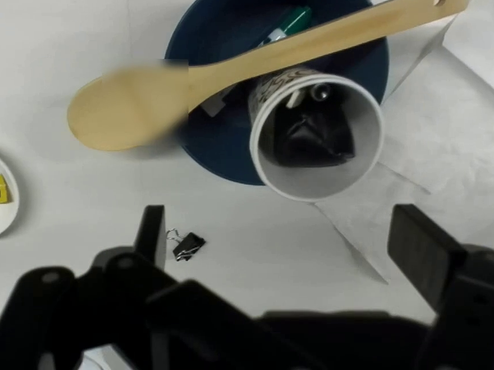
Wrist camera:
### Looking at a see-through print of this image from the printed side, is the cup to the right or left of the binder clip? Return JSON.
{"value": "right"}

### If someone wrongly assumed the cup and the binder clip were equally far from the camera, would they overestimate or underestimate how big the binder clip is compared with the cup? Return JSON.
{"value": "underestimate"}

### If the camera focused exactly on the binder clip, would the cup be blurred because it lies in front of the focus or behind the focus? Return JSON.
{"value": "in front of the focus"}

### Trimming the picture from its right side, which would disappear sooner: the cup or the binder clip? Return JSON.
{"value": "the cup"}

